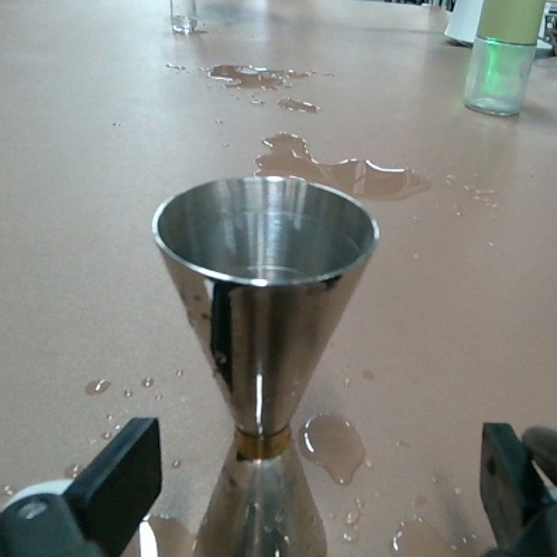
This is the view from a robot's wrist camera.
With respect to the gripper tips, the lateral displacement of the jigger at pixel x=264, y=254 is 1.3 cm to the left.
